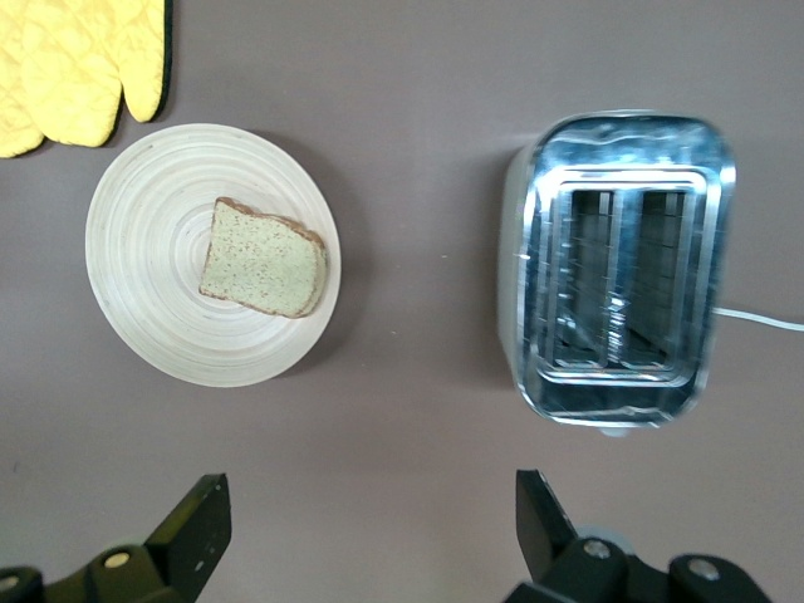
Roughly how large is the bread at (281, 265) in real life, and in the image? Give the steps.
Actual size: about 14.4 cm
Edges: (210, 244), (326, 279)
Size in pixels = sqrt((326 - 210)^2 + (279 - 244)^2) = 121 px
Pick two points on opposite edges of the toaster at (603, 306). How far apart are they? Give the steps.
Actual size: about 24.4 cm
Edges: (588, 424), (628, 112)
Size in pixels = sqrt((628 - 588)^2 + (424 - 112)^2) = 315 px
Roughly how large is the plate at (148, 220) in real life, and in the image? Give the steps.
Actual size: about 30.0 cm
Edges: (212, 124), (212, 386)
Size in pixels = 386 - 124 = 262 px
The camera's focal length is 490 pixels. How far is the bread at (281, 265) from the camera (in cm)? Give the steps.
Depth = focal length * actual size / size in pixels = 490 * 14.4 / 121 = 58.3 cm
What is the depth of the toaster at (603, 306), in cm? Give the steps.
Depth = focal length * actual size / size in pixels = 490 * 24.4 / 315 = 38.0 cm
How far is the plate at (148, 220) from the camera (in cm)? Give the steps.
Depth = focal length * actual size / size in pixels = 490 * 30.0 / 262 = 56.1 cm
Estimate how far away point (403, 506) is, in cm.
63.5
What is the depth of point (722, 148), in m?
0.350
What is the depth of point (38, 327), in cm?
63.0
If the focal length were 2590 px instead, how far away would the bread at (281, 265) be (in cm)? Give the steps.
Depth = focal length * actual size / size in pixels = 2590 * 14.4 / 121 = 308.2 cm
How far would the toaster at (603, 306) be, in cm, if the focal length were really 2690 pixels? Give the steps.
Depth = focal length * actual size / size in pixels = 2690 * 24.4 / 315 = 208.4 cm
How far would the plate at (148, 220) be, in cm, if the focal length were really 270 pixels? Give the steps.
Depth = focal length * actual size / size in pixels = 270 * 30.0 / 262 = 30.9 cm
